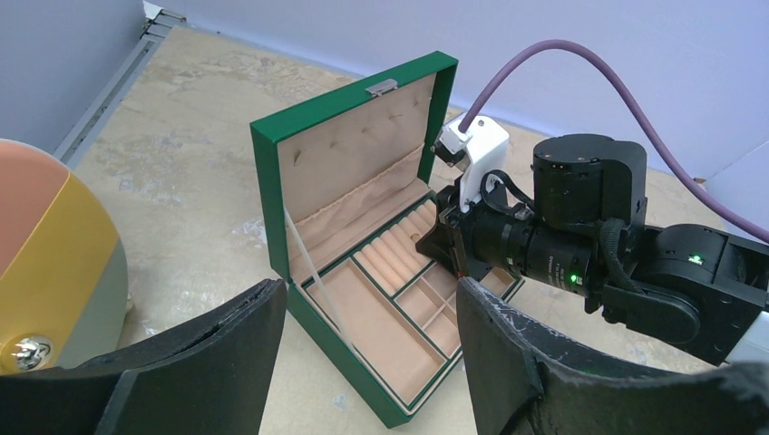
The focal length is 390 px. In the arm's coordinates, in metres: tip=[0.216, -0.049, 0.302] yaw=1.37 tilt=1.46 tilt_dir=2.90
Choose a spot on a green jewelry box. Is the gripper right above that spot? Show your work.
Green jewelry box: pixel (343, 154)
Where the gripper would land: (292, 414)
Error right in the picture ≈ 0.003 m
Error up in the picture ≈ 0.197 m
Picture right, in the arm's axes = (cos(yaw), sin(yaw)) = (cos(1.37), sin(1.37)) = (0.199, 0.980)
Picture up, in the arm's axes = (-sin(yaw), cos(yaw)) = (-0.980, 0.199)
Move = error right × picture right + error up × picture up = 0.003 × (0.199, 0.980) + 0.197 × (-0.980, 0.199) = (-0.192, 0.042) m
New position = tip + move = (0.216, -0.049) + (-0.192, 0.042) = (0.024, -0.007) m
Length of the move = √((-0.192)² + 0.042²) = 0.197 m
Lined up (within 0.02 m)? 0.197 ≥ 0.02, so no
